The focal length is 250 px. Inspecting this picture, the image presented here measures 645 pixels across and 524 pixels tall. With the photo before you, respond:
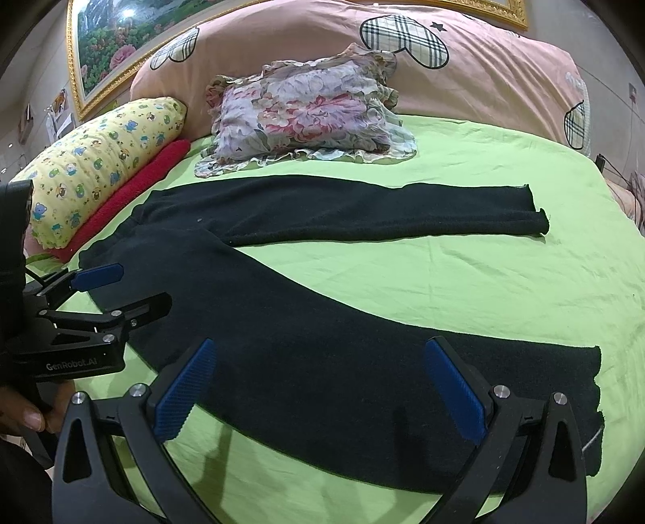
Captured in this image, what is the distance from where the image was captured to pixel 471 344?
0.149m

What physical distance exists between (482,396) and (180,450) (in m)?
0.197

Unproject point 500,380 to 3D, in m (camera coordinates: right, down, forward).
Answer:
(0.121, 0.077, 0.121)

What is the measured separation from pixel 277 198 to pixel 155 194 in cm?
31.1

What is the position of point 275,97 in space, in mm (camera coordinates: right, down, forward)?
(-90, -345, 419)

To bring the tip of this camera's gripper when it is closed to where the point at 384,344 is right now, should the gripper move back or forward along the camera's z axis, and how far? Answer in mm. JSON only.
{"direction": "forward", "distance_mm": 36}

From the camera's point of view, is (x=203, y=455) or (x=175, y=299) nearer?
(x=203, y=455)

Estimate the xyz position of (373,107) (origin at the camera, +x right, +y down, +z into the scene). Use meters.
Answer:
(0.104, -0.309, 0.405)

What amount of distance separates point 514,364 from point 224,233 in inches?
13.21

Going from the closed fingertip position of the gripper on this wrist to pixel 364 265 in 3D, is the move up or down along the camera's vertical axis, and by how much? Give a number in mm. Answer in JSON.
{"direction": "up", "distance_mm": 36}

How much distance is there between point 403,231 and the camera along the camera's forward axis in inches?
10.29

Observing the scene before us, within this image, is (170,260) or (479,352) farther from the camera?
(170,260)

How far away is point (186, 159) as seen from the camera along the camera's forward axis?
56.3 centimetres

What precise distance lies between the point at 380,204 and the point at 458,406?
27.1 cm

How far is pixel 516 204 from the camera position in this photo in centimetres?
24.5

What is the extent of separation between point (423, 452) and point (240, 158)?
55.5 cm

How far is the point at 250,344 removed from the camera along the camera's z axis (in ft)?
0.594

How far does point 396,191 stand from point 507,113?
0.459 m

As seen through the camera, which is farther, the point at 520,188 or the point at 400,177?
the point at 400,177

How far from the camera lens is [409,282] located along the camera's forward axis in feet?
0.707

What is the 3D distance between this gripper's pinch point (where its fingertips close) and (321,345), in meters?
0.049

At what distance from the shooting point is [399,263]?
0.775 ft

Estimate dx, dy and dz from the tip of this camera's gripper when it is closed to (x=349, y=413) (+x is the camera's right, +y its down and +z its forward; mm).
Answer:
(17, 55, 4)

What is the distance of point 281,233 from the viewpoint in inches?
11.20

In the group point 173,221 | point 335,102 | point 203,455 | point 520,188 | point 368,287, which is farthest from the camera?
point 335,102

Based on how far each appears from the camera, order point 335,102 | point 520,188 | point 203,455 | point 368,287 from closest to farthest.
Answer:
point 203,455 < point 368,287 < point 520,188 < point 335,102

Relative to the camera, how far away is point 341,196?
32.9 cm
